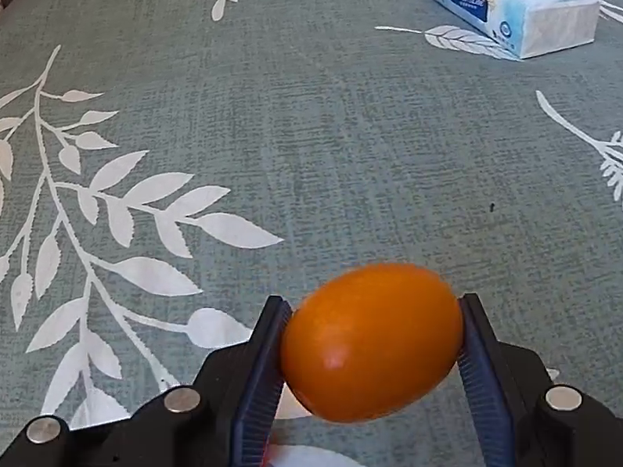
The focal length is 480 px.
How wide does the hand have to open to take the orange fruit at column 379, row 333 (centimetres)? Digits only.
4

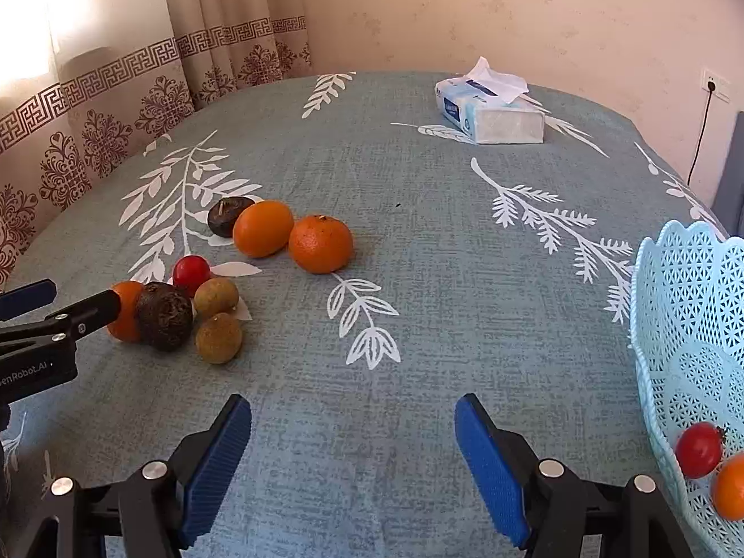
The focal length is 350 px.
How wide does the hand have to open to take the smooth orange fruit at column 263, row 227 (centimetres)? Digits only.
4

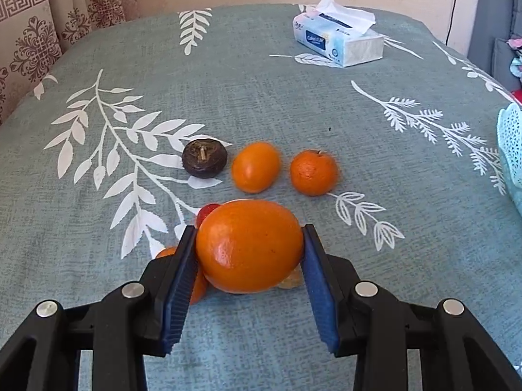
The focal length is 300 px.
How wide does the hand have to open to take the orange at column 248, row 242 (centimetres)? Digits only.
4

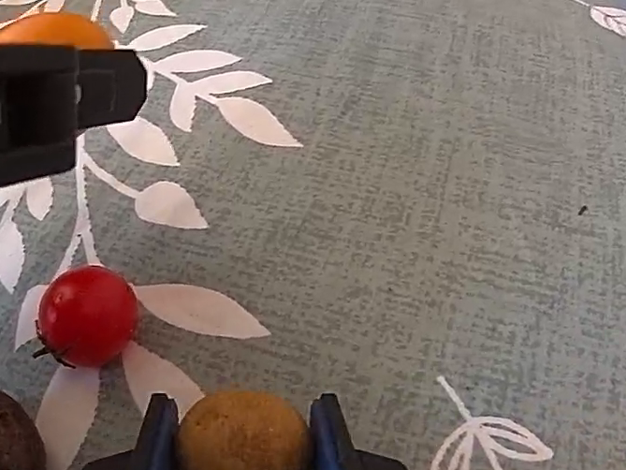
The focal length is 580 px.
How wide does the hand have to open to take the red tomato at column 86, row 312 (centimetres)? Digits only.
3

